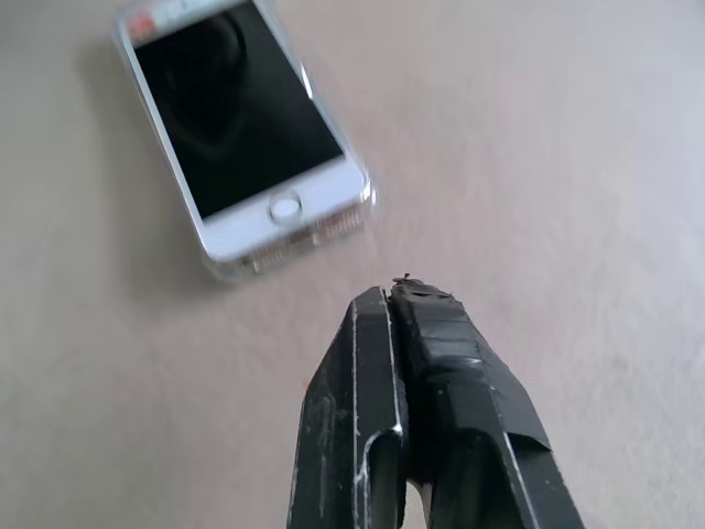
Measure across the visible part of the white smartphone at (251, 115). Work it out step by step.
Real size ≈ 5.7 cm
Endpoints: (164, 151), (315, 90)
Size in pixels = sqrt((315 - 164)^2 + (151 - 90)^2) = 163 px
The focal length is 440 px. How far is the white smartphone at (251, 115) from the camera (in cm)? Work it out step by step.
Distance from the camera = focal length * real size / size in pixels = 440 * 5.7 / 163 = 15.4 cm
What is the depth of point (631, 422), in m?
0.121
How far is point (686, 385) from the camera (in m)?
0.124
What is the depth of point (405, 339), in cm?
7.1
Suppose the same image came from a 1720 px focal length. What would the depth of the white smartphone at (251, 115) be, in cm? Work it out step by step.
Distance from the camera = focal length * real size / size in pixels = 1720 * 5.7 / 163 = 60.1 cm
